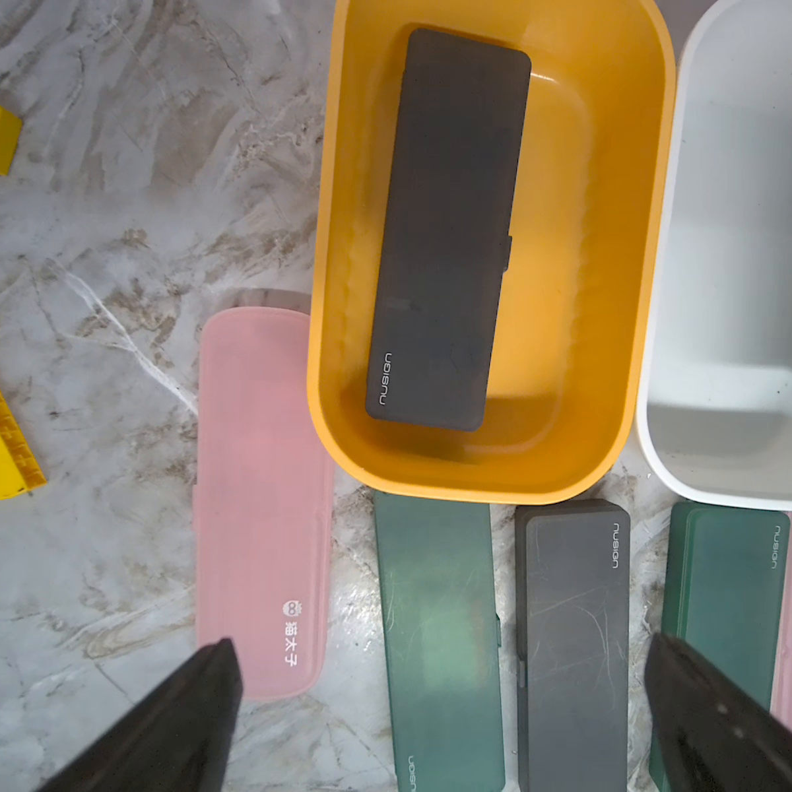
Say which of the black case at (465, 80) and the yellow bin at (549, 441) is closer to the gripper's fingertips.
the yellow bin
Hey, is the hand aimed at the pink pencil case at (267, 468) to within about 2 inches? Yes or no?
no
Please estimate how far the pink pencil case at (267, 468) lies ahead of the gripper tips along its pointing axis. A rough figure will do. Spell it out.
six inches
